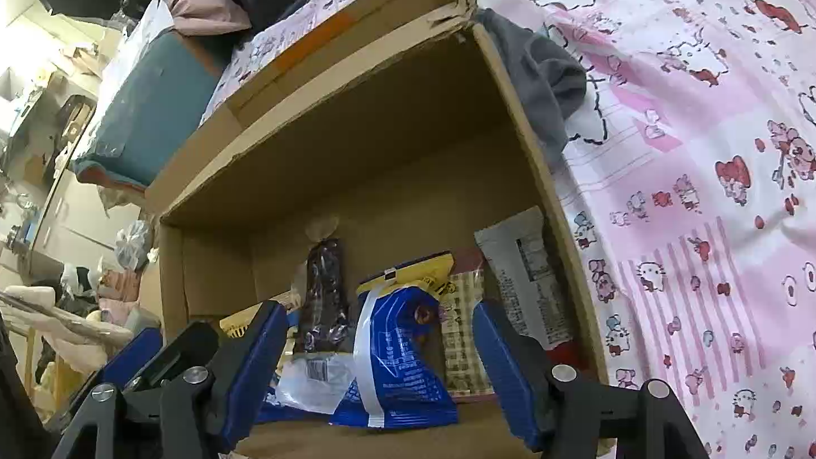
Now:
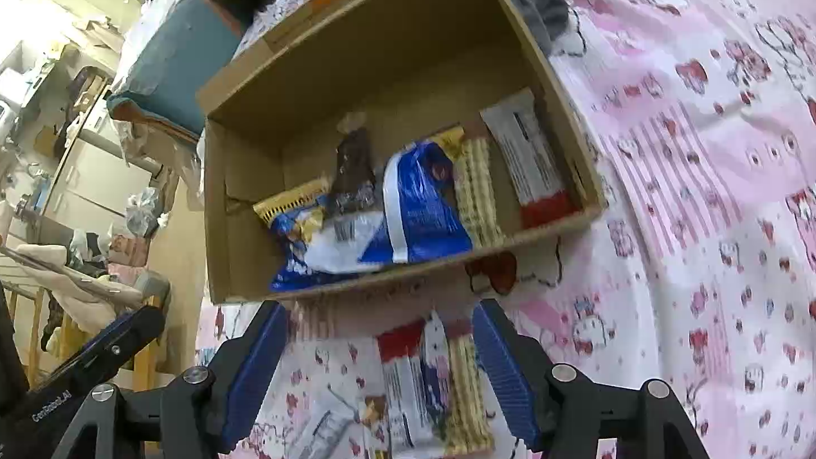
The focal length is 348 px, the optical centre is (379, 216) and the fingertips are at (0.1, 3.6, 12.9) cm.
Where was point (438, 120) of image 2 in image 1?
[424, 245]
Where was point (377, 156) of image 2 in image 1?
[352, 275]
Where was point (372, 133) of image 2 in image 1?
[346, 244]
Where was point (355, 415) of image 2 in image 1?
out of view
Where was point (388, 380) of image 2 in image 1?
out of view
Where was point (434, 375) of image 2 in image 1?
out of view
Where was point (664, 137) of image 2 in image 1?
[695, 263]
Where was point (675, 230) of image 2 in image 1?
[690, 383]
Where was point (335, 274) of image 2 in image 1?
[308, 412]
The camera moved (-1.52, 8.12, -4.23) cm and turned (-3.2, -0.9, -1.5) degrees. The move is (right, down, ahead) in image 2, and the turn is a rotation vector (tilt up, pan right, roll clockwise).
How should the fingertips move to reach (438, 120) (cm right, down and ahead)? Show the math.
Same point in image 1: (424, 245)
Lens distortion: small
With the camera's turn undone = (424, 245) rotated by (3.2, 0.9, 1.5) degrees = (429, 227)
Parallax in y = 227 - 120 = 107 px
Pixels from centre = 227 - 216 = 11 px
Depth = (focal length * move down - pixels from centre * move ahead) / parallax = (348 * 8.12 - 11 * (-4.23)) / 107 = (2825.76 - (-46.53)) / 107 = 2872.29 / 107 = 26.8 cm
Right of the camera ~ 4.7 cm
Down from the camera ~ -7.7 cm
Offset = (right, down, depth) - fingertips = (4.7, -7.7, 26.8) - (0.1, 3.6, 12.9) = (4.6, -11.3, 13.9) cm
Would closing now pinch that exact spot? no
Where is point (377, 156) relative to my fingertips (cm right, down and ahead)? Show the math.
Same point in image 1: (352, 275)
Lens distortion: small
With the camera's turn undone = (352, 275) rotated by (3.2, 0.9, 1.5) degrees = (356, 254)
Parallax in y = 254 - 156 = 98 px
Pixels from centre = 254 - 216 = 38 px
Depth = (focal length * move down - pixels from centre * move ahead) / parallax = (348 * 8.12 - 38 * (-4.23)) / 98 = (2825.76 - (-160.74)) / 98 = 2986.5 / 98 = 30.5 cm
Right of the camera = (x - centre x) * depth / focal length = (377 - 379) * 30.5 / 348 = -0.2 cm
Down from the camera = (y - centre y) * depth / focal length = (156 - 216) * 30.5 / 348 = -5.3 cm
Offset = (right, down, depth) - fingertips = (-0.2, -5.3, 30.5) - (0.1, 3.6, 12.9) = (-0.3, -8.9, 17.6) cm
Would closing now pinch that exact spot? no
